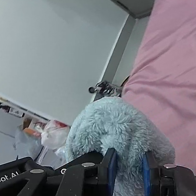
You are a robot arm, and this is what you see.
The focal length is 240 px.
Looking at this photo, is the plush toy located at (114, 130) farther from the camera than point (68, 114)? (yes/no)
no
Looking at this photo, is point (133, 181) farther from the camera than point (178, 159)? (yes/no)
no
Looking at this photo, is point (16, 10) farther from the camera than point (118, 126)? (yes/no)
yes
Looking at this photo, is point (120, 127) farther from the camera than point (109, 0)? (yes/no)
no
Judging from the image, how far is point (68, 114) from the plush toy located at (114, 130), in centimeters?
about 136.6 centimeters
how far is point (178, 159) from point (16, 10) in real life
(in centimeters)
about 129.7 centimeters
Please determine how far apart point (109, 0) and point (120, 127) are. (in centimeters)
about 163.3 centimeters
